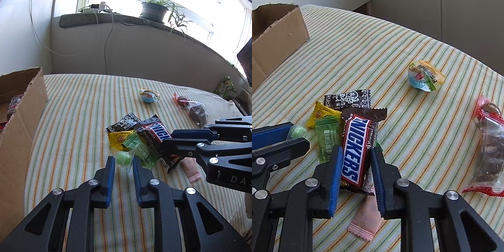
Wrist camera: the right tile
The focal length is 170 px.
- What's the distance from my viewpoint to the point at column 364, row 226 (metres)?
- Approx. 0.115 m.
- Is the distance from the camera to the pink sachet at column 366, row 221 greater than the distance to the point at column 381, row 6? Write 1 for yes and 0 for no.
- 0
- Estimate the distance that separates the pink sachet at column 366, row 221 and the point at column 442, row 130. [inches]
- Approx. 4.2 in.
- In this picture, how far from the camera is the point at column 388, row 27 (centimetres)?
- Approx. 22.3 cm.
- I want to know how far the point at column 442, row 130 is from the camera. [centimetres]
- Approx. 15.2 cm.
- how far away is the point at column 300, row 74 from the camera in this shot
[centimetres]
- Approx. 18.7 cm.
